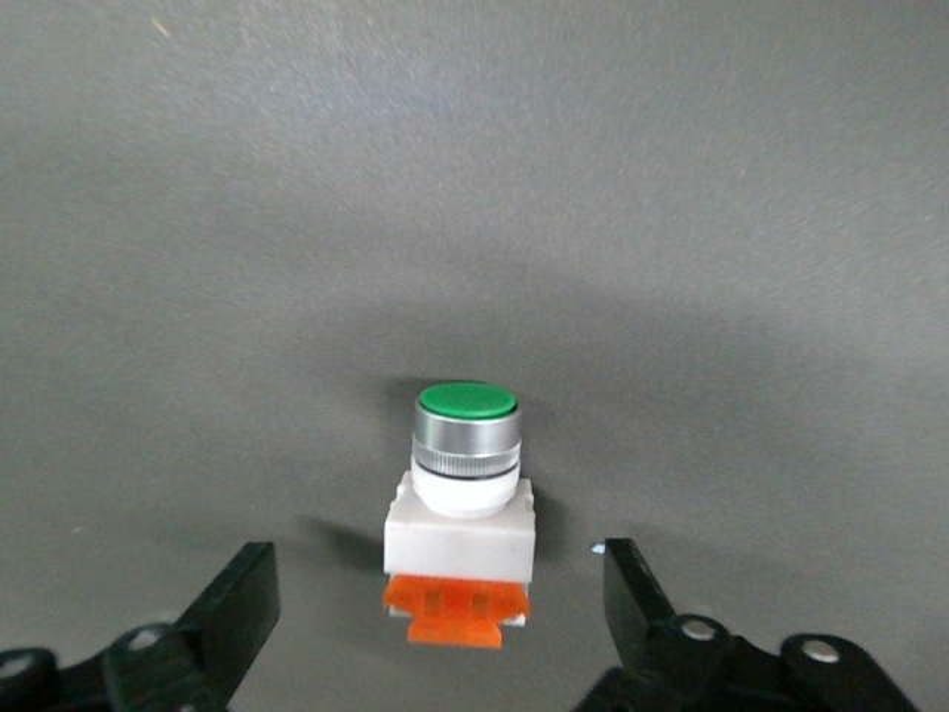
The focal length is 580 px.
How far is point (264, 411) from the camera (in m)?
0.162
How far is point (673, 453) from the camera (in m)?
0.160
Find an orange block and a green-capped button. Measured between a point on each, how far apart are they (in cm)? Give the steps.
Orange block: pixel (455, 611), depth ~ 14.2 cm
Green-capped button: pixel (466, 399), depth ~ 14.2 cm
Offset in the image plane ~ 5.3 cm
Depth offset = 14.2 - 14.2 = 0.0 cm
Total distance = sqrt(offset in the image plane**2 + depth offset**2) = sqrt(5.3**2 + 0.0**2) = 5.3 cm
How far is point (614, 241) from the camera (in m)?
0.146
